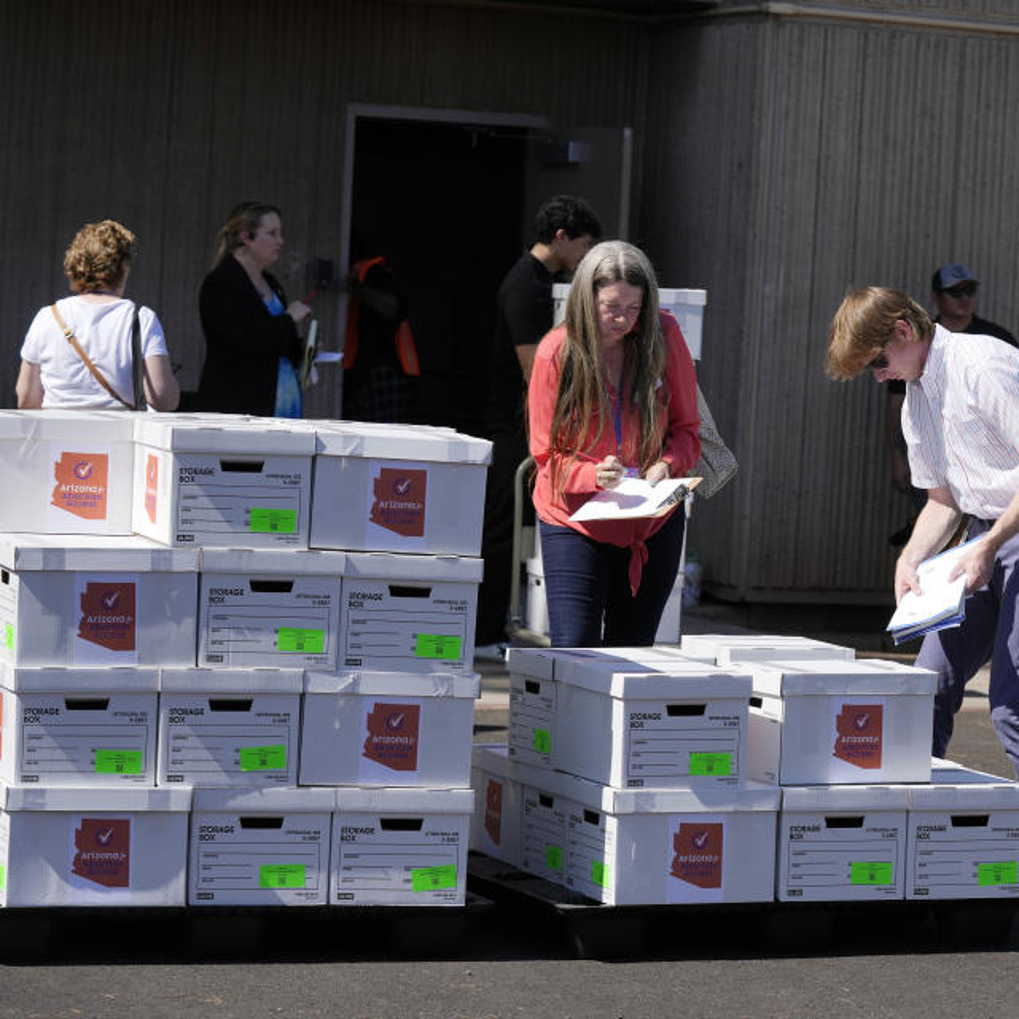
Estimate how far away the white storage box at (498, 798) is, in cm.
705.5
